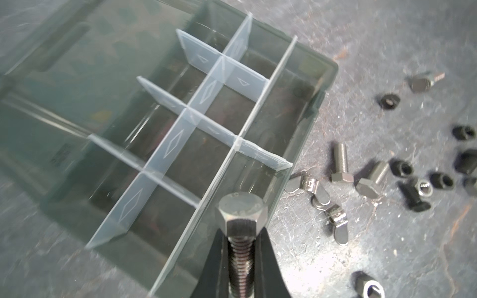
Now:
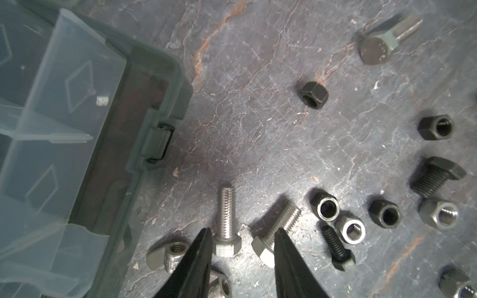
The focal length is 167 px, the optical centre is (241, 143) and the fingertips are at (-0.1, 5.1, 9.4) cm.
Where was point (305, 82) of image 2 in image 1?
[381, 96]
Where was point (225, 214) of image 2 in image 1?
[340, 160]
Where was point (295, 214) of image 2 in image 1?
[384, 170]
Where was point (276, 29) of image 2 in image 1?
[362, 68]
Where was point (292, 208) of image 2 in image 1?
[383, 165]
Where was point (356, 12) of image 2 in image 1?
[405, 67]
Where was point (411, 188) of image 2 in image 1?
[456, 170]
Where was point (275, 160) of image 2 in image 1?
[366, 137]
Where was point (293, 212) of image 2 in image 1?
[384, 166]
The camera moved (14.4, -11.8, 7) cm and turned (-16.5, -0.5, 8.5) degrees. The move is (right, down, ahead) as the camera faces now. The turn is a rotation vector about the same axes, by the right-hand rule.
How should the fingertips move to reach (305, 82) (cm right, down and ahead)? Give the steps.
Match in image 1: (381, 96)
Lens distortion: small
Corrected for the turn = (381, 96) rotated by (16.5, 0.5, -8.5) degrees = (393, 12)
Shift in x = 393 - 305 = 88 px
Pixels from centre = 393 - 241 = 152 px
Depth = (focal length × move right - pixels from centre × move ahead) / shift = (167 × 14.4 - 152 × 7) / 88 = (2404.8 - 1064) / 88 = 1340.8 / 88 = 15.2 cm
Right of the camera ≈ 5.8 cm
Down from the camera ≈ -5.2 cm
Offset = (right, down, depth) - fingertips = (5.8, -5.2, 15.2) - (-0.1, 5.1, 9.4) = (5.9, -10.3, 5.8) cm
Between the fingers? no
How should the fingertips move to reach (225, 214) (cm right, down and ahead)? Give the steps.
Match in image 1: (340, 160)
Lens distortion: small
Corrected for the turn = (340, 160) rotated by (16.5, 0.5, -8.5) degrees = (342, 96)
Shift in y = 96 - 214 = -118 px
Pixels from centre = 96 - 143 = -47 px
Depth = (focal length × move down - pixels from centre × move ahead) / shift = (167 × (-11.8) - (-47) × 7) / (-118) = (-1970.6 - (-329)) / (-118) = -1641.6 / (-118) = 13.9 cm
Right of the camera ≈ -1.4 cm
Down from the camera ≈ 5.5 cm
Offset = (right, down, depth) - fingertips = (-1.4, 5.5, 13.9) - (-0.1, 5.1, 9.4) = (-1.3, 0.4, 4.5) cm
Between the fingers? no
